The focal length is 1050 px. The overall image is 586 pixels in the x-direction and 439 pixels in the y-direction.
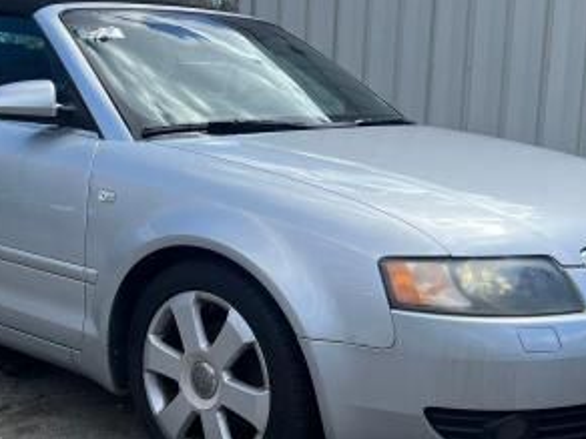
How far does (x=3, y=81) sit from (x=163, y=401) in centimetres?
146

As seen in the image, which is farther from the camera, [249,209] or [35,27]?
[35,27]

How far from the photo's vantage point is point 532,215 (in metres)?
2.85

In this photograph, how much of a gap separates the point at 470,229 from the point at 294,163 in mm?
618

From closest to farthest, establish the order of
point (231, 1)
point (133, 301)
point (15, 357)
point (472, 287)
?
1. point (472, 287)
2. point (133, 301)
3. point (15, 357)
4. point (231, 1)

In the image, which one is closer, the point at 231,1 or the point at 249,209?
the point at 249,209

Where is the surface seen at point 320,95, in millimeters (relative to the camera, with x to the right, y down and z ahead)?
(102, -479, 4061)

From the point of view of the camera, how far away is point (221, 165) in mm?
3085

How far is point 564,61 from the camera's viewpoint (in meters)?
7.96

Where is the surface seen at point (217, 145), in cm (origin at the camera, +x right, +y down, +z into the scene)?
(-24, -23, 327)

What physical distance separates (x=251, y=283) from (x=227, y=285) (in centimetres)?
7

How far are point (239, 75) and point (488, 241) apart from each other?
1.47m

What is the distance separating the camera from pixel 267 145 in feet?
10.8

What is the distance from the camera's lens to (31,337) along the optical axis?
3.53 metres

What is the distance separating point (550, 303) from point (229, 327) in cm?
86

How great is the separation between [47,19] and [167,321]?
130 centimetres

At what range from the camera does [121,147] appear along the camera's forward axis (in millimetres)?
3291

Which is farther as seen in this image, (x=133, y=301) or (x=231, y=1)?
(x=231, y=1)

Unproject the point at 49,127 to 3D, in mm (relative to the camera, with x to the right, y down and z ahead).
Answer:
(-830, -314, 3532)

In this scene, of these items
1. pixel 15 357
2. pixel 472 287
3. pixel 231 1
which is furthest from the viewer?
pixel 231 1

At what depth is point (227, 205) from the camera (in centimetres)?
294

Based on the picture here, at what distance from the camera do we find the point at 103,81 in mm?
3497

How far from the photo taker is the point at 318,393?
276cm
